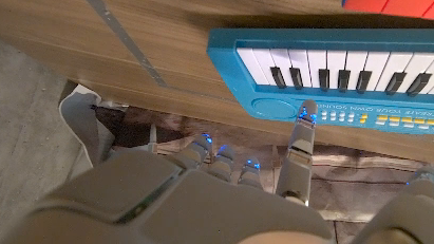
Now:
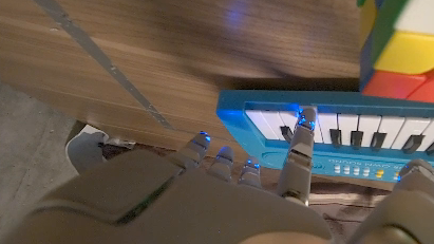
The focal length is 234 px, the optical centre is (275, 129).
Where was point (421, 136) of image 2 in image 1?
[403, 74]
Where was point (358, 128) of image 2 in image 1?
[345, 66]
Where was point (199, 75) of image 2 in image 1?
[193, 19]
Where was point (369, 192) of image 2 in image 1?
[356, 154]
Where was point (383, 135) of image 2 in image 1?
[369, 74]
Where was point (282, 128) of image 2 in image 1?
[272, 69]
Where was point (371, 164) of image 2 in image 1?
[355, 108]
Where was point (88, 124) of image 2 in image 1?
[79, 83]
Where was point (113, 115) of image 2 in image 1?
[106, 72]
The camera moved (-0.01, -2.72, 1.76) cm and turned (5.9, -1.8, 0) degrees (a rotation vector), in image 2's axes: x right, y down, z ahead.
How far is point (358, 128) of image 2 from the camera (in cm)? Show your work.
Same point in image 1: (345, 66)
Lens distortion: small, but non-square pixels can throw off triangulation
Depth ≈ 19.1 cm
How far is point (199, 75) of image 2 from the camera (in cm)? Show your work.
Same point in image 1: (193, 19)
Lens distortion: small, but non-square pixels can throw off triangulation
Depth ≈ 22.4 cm
